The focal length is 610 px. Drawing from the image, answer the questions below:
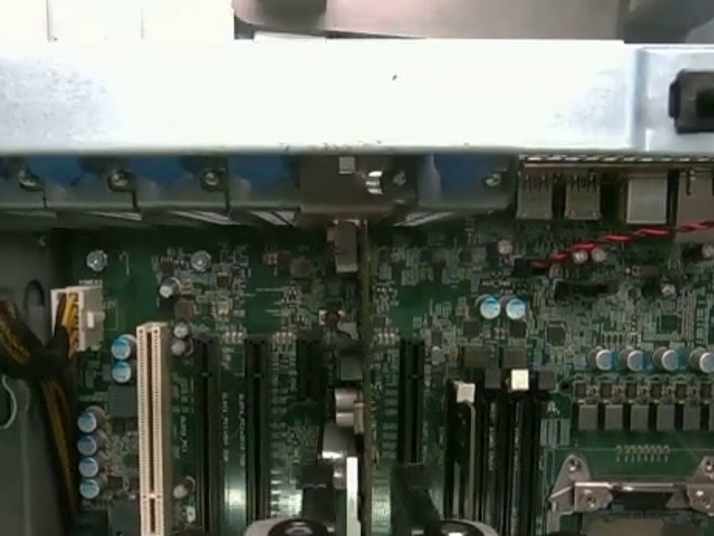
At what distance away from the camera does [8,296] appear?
0.202 meters

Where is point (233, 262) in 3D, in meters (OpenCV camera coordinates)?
(-0.049, -0.002, 0.241)

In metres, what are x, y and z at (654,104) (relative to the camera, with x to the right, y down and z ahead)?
(0.045, -0.025, 0.095)

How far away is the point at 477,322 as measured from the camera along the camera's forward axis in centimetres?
24.5

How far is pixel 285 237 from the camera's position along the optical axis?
0.241m

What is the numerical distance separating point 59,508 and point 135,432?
1.71 inches

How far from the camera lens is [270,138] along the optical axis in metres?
0.093

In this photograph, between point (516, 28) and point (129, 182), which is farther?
point (516, 28)

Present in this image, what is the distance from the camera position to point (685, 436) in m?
0.250

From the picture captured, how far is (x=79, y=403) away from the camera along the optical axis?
239 mm

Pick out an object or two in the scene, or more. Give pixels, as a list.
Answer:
- gpu [353,415]

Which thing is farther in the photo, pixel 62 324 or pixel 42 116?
pixel 62 324

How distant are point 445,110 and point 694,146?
3.9cm

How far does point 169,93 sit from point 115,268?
16.4 cm

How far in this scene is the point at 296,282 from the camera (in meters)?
0.242

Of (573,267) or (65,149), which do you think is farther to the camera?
(573,267)

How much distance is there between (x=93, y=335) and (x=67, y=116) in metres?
0.155

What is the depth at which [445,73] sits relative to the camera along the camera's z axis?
93 millimetres
